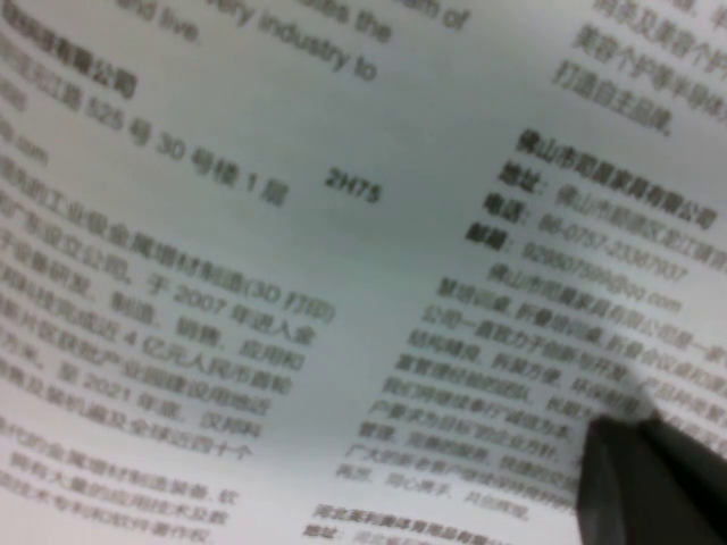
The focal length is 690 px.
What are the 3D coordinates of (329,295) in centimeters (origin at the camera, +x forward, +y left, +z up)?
(10.0, 0.5, -0.1)

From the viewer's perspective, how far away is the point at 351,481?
11.5 centimetres

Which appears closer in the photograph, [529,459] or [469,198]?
[469,198]

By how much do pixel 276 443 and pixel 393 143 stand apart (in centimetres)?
5.2

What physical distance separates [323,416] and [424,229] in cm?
3.5

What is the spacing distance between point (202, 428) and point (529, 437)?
53 millimetres

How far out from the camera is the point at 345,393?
10.7 cm

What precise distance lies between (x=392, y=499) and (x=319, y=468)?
1.4 centimetres

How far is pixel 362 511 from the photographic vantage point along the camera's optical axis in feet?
0.388

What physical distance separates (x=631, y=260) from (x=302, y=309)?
4.8 cm

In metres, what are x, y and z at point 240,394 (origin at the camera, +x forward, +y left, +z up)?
(0.107, 0.019, -0.017)

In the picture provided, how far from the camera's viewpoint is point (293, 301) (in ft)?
0.329

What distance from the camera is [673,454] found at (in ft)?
0.333

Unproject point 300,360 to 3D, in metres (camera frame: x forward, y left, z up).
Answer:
(0.105, 0.009, -0.011)

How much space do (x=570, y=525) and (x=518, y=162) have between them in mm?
68

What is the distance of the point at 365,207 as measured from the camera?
0.095 meters

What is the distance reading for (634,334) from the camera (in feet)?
0.346

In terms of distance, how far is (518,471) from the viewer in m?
0.116

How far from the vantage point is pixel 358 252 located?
0.319 feet

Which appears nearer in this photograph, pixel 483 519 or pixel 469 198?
pixel 469 198

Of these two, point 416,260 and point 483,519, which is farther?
point 483,519
